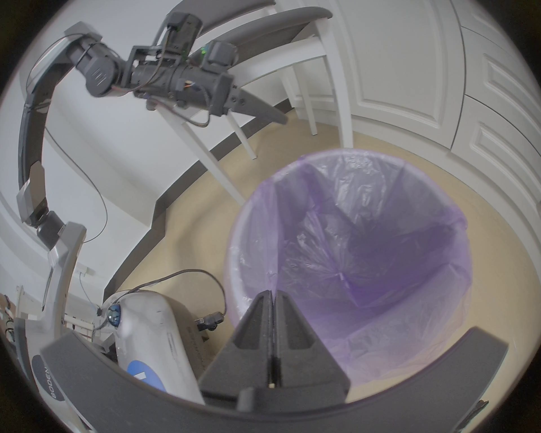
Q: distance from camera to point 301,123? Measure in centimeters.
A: 76.0 centimeters.
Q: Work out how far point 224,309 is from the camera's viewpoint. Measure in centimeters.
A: 36.2 centimeters.
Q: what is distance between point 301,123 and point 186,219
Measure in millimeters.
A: 835 millimeters.
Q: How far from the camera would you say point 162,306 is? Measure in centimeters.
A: 17.4 centimeters.
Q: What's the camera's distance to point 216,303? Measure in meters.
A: 0.385 meters.
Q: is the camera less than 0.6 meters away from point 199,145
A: Yep.
